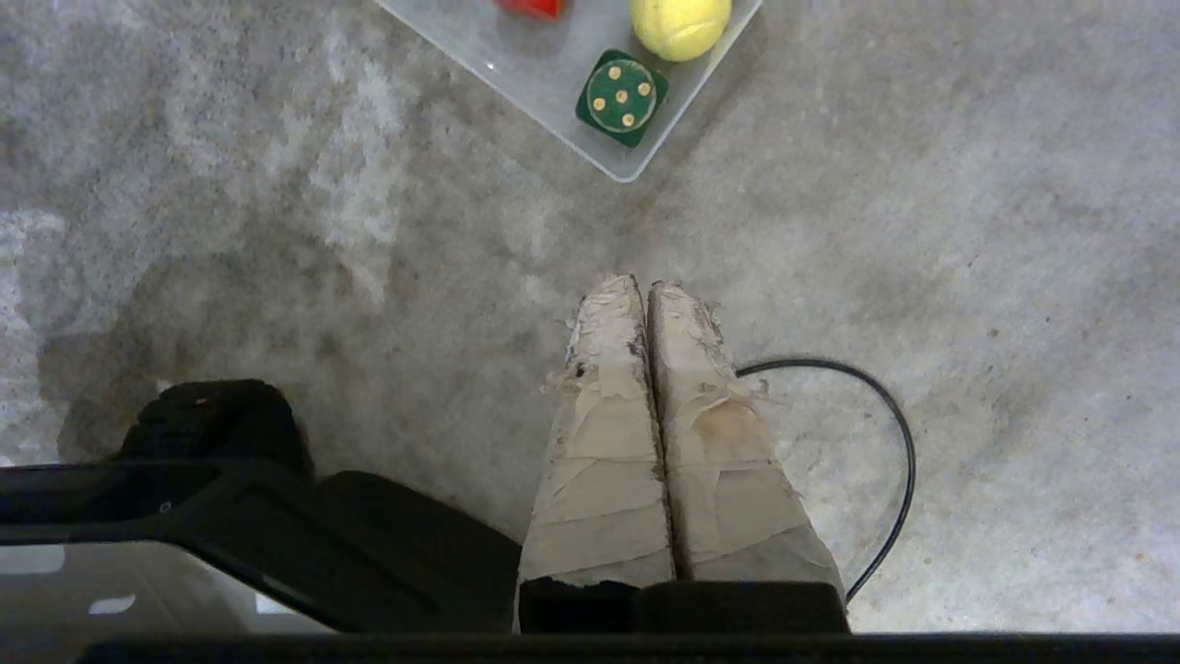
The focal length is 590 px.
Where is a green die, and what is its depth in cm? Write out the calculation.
Pixel: (624, 88)
Opposite edges: (601, 131), (640, 63)
Size in pixels = √((640 - 601)² + (131 - 63)²) = 78 px
Real size ≈ 4.9 cm
Distance = focal length × real size / size in pixels = 590 × 4.9 / 78 = 37.1 cm
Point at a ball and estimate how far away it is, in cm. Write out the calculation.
Pixel: (669, 35)
Opposite edges: (634, 30), (723, 30)
Size in pixels = 723 - 634 = 89 px
Real size ≈ 5.6 cm
Distance = focal length × real size / size in pixels = 590 × 5.6 / 89 = 37.1 cm
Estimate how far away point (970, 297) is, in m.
0.46
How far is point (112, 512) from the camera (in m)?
0.30
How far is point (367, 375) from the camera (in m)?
0.51
